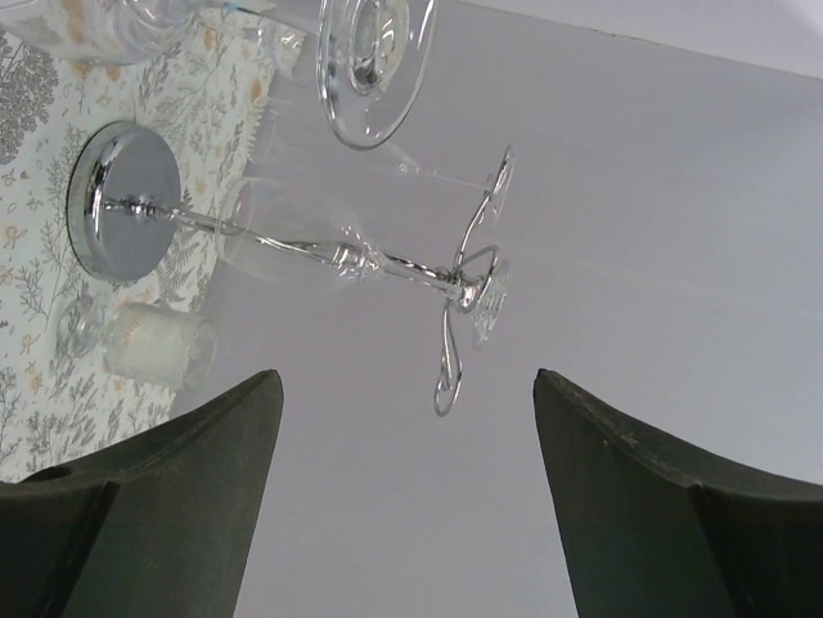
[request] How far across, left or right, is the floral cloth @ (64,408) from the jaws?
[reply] left by 12.4 in
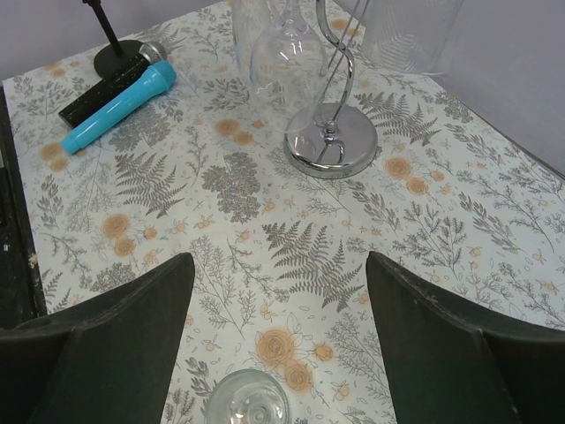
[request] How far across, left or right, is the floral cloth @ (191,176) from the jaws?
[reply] left by 5.6 in
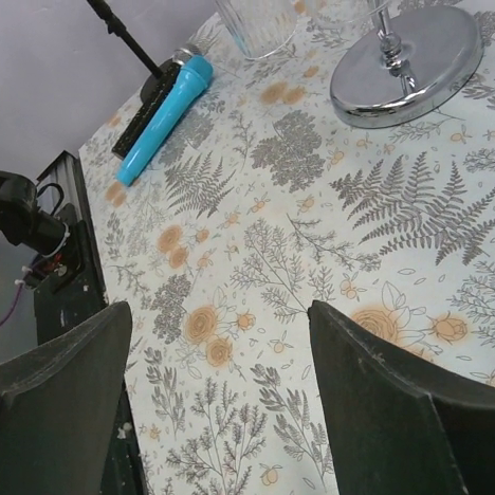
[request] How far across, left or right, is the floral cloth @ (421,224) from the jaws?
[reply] right by 6.3 in
